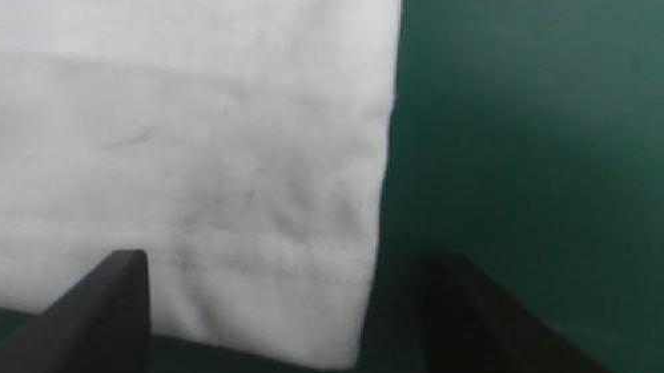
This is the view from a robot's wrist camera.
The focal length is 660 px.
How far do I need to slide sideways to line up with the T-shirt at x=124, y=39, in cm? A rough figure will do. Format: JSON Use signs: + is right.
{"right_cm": -3}
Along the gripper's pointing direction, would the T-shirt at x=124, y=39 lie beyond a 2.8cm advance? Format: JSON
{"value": false}
